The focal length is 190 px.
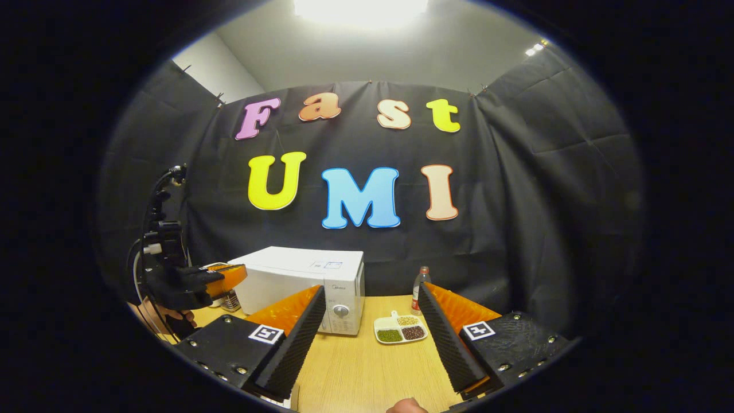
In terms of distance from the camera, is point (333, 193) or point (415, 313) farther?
point (333, 193)

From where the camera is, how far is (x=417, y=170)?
83.2cm

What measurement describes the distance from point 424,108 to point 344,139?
51.0 cm

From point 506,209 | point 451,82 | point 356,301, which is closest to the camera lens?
point 356,301

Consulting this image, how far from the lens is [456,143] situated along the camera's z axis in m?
0.844

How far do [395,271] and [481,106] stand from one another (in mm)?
1204

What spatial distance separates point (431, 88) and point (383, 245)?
1119 mm

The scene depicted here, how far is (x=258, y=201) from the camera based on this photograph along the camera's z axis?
0.782 meters

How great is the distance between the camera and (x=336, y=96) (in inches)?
33.35

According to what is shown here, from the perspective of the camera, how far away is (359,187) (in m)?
0.817

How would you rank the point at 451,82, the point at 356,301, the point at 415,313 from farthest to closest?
the point at 451,82, the point at 415,313, the point at 356,301

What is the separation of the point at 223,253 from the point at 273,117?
2.968 ft

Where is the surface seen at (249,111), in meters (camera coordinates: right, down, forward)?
(-0.737, -0.689, 0.796)

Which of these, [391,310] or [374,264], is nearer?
[391,310]

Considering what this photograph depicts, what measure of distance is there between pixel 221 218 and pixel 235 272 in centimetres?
65.4

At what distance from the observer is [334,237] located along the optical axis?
0.798 meters

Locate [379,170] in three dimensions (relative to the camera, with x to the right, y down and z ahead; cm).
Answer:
(5.1, -20.7, 82.6)

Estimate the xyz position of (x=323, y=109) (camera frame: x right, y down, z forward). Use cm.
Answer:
(-24.7, -61.6, 83.6)

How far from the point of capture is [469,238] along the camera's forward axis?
0.800 metres

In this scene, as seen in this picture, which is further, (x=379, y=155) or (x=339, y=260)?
(x=379, y=155)

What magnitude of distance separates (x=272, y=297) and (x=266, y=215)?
0.487 meters

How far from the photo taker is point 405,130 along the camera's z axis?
84.7cm

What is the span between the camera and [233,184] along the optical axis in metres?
0.776
